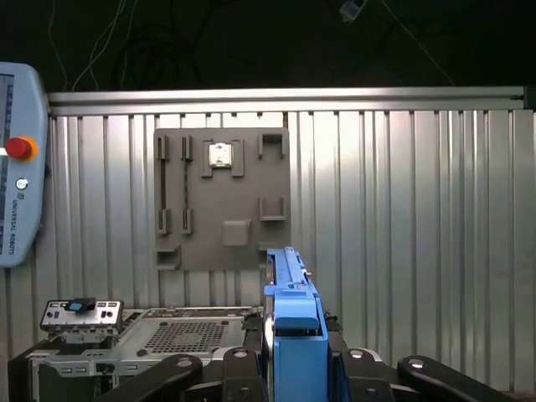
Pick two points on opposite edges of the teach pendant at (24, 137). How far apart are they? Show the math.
Real size ≈ 28.2 cm
Endpoints: (24, 64), (24, 260)
Size in the image = 260 - 64 = 196 px
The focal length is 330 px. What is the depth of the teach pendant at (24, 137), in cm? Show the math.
Depth = focal length * real size / size in the image = 330 * 28.2 / 196 = 47.5 cm
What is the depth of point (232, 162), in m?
0.492
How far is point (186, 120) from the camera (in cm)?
50.8
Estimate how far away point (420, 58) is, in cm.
132.6
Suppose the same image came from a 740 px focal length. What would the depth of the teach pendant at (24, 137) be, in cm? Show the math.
Depth = focal length * real size / size in the image = 740 * 28.2 / 196 = 106.5 cm
